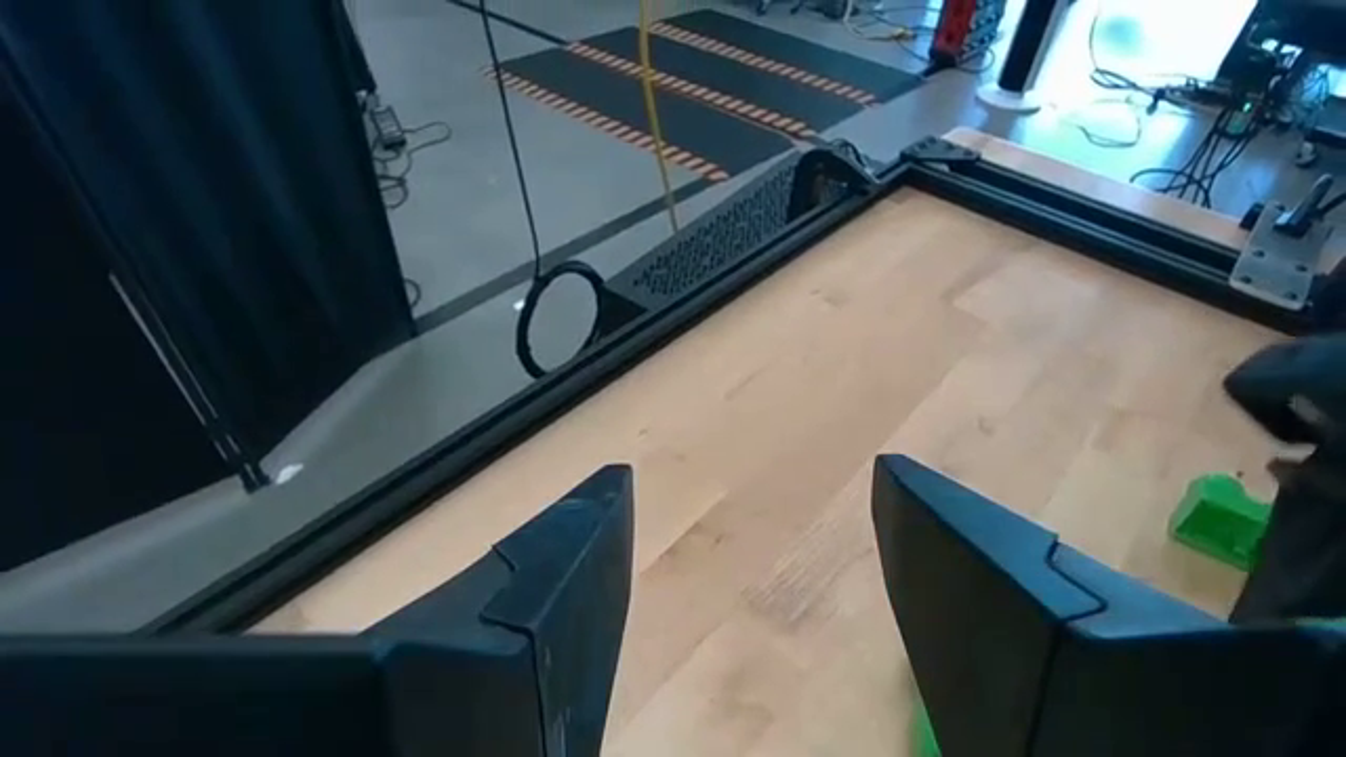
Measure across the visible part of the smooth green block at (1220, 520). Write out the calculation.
True size ≈ 4.4 cm
Edge pixels: (1206, 554), (1237, 480)
Size in pixels = √((1237 − 1206)² + (554 − 480)²) = 80 px
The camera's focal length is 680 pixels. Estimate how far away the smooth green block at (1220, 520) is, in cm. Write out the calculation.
Depth = focal length × true size / size in pixels = 680 × 4.4 / 80 = 37.4 cm
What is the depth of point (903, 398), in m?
0.454
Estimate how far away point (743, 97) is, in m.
3.118
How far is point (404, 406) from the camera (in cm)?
156.0
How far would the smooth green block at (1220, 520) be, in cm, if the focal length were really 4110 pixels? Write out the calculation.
Depth = focal length × true size / size in pixels = 4110 × 4.4 / 80 = 226.1 cm
